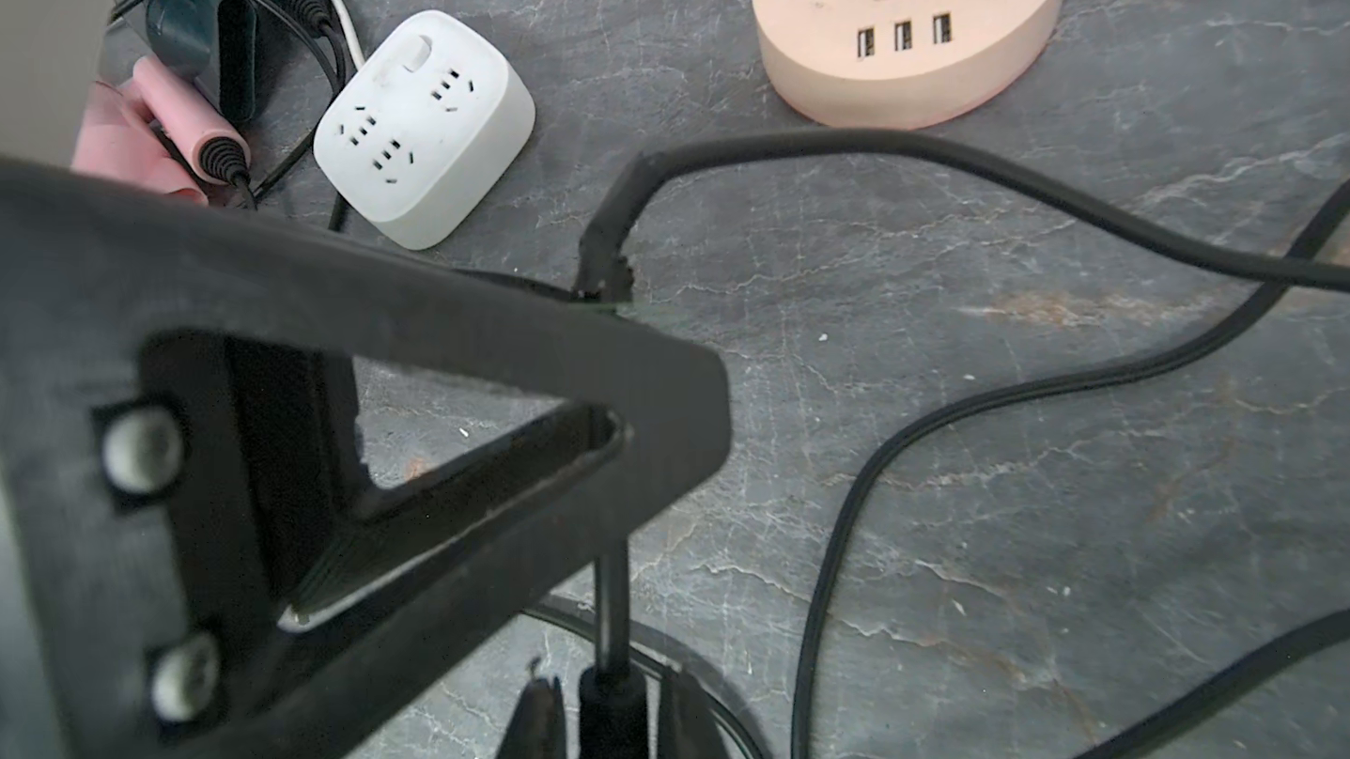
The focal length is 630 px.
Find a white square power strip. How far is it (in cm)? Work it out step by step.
Pixel: (426, 126)
Endpoints: (358, 212), (491, 45)
Span in pixels = sqrt((491 - 358)^2 + (212 - 45)^2) = 213 px
Actual span: about 9.6 cm
Distance = focal length * actual span / span in pixels = 630 * 9.6 / 213 = 28.4 cm
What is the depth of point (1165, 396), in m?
0.182
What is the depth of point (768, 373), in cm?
22.8
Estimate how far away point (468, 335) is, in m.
0.069
